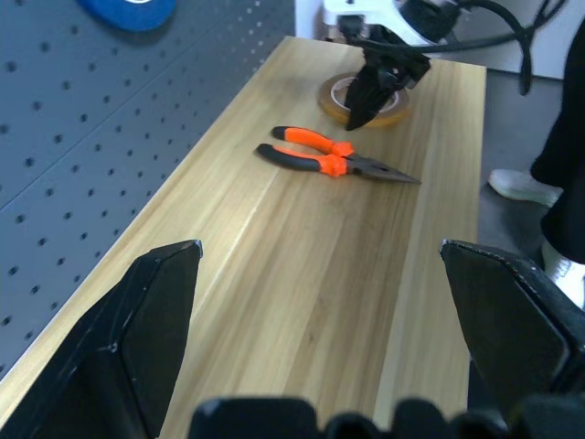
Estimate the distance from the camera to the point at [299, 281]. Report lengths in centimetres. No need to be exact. 28 centimetres
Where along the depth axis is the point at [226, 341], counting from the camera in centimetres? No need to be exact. 25 centimetres
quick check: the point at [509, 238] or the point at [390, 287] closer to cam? The point at [390, 287]
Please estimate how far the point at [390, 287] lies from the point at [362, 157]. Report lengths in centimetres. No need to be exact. 14 centimetres
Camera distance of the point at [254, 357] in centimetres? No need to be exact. 25 centimetres
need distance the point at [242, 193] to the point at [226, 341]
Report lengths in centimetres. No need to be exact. 14 centimetres
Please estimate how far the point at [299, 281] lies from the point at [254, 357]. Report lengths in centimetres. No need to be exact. 7 centimetres
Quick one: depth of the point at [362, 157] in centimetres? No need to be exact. 35 centimetres
